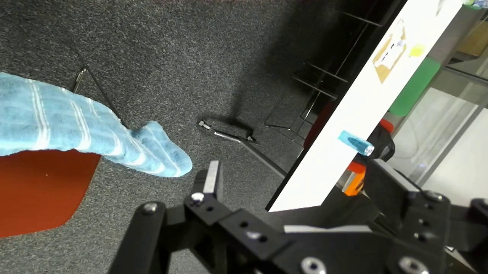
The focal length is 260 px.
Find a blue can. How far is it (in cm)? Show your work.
Pixel: (352, 142)
Edge pixels: (340, 133), (371, 152)
Apparent span = sqrt((371 - 340)^2 + (152 - 133)^2) = 36 px
Real span: about 16.9 cm
Distance from the camera = focal length * real span / apparent span = 260 * 16.9 / 36 = 122.1 cm
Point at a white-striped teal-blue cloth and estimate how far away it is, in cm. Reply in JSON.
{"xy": [95, 125], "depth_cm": 47.3}
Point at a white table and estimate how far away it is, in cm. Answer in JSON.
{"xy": [312, 179], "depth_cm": 140.4}
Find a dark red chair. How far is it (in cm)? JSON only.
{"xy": [42, 194], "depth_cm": 75.3}
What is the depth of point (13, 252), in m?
1.283
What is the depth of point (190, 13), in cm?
124.2
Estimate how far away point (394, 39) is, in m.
1.131
